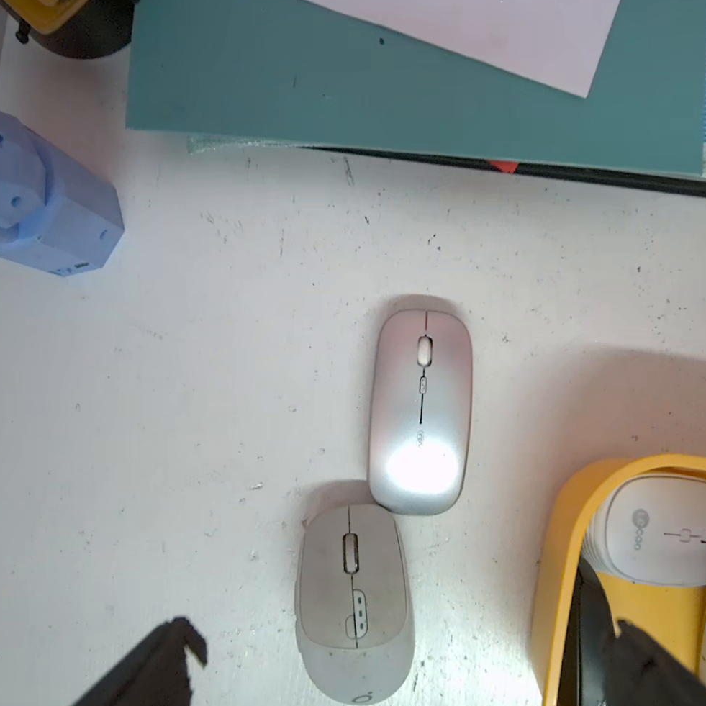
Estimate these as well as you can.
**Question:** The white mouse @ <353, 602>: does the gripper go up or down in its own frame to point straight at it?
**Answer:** Down.

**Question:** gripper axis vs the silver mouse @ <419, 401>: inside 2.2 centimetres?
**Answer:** No.

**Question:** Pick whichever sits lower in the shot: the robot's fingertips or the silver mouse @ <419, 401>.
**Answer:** The robot's fingertips.

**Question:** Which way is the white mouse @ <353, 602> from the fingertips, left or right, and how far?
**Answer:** 2.3 centimetres to the left.

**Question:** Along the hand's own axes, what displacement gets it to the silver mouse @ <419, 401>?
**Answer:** 1.3 centimetres to the right, 4.2 centimetres down, 17.1 centimetres forward.

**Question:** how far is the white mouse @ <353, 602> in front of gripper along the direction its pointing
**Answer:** 11.4 centimetres.

